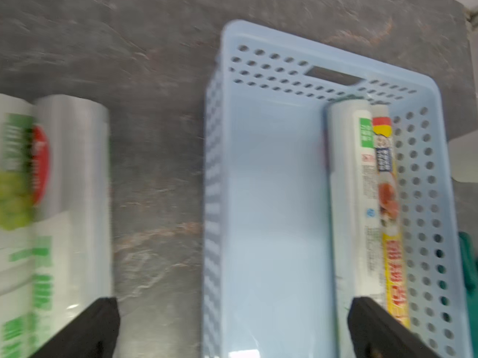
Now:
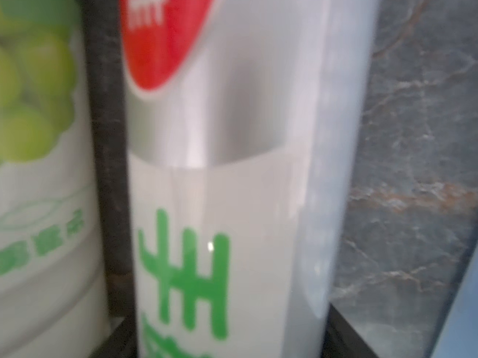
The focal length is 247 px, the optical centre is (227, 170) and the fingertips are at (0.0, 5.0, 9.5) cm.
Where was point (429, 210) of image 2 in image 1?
[183, 234]
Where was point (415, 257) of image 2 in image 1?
[184, 255]
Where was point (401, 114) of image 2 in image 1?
[162, 200]
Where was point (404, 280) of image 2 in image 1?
[182, 267]
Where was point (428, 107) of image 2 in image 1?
[171, 196]
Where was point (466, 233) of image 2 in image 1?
[200, 241]
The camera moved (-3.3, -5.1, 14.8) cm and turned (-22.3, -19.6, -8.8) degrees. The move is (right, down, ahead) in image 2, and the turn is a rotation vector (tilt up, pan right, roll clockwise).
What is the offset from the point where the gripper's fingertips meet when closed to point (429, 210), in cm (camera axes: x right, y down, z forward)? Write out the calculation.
Match in image 1: (183, 234)
Lens distortion: small
With the camera's turn undone = (183, 234) rotated by (22.3, 19.6, 8.8) degrees = (267, 135)
Parallax in x = 267 - 429 = -162 px
Pixels from centre = 267 - 227 = 40 px
Depth = (focal length * move right - pixels from centre * move ahead) / parallax = (247 * (-3.3) - 40 * 14.8) / (-162) = (-815.1 - 592) / (-162) = -1407.1 / (-162) = 8.7 cm
Right of the camera = (x - centre x) * depth / focal length = (429 - 227) * 8.7 / 247 = 7.1 cm
Down from the camera = (y - centre y) * depth / focal length = (210 - 170) * 8.7 / 247 = 1.4 cm
Offset = (right, down, depth) - fingertips = (7.1, 1.4, 8.7) - (0.0, 5.0, 9.5) = (7.1, -3.6, -0.8) cm
Would closing now pinch that exact spot? no
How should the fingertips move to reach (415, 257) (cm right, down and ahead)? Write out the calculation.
Match in image 1: (184, 255)
Lens distortion: small
With the camera's turn undone = (184, 255) rotated by (22.3, 19.6, 8.8) degrees = (265, 154)
Parallax in x = 265 - 415 = -150 px
Pixels from centre = 265 - 227 = 38 px
Depth = (focal length * move right - pixels from centre * move ahead) / parallax = (247 * (-3.3) - 38 * 14.8) / (-150) = (-815.1 - 562.4) / (-150) = -1377.5 / (-150) = 9.2 cm
Right of the camera ≈ 7.0 cm
Down from the camera ≈ 3.0 cm
Offset = (right, down, depth) - fingertips = (7.0, 3.0, 9.2) - (0.0, 5.0, 9.5) = (7.0, -2.0, -0.3) cm
Would closing now pinch that exact spot? no
